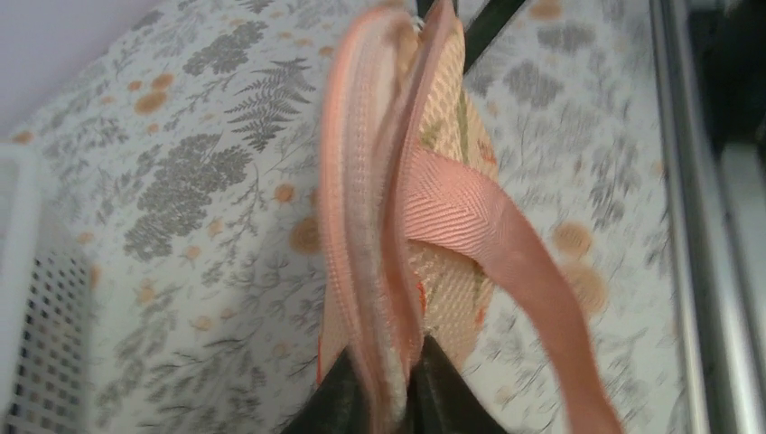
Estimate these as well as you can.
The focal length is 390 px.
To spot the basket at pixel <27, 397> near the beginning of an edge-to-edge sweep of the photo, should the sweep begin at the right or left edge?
Left.
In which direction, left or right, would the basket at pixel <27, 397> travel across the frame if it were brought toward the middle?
Right.
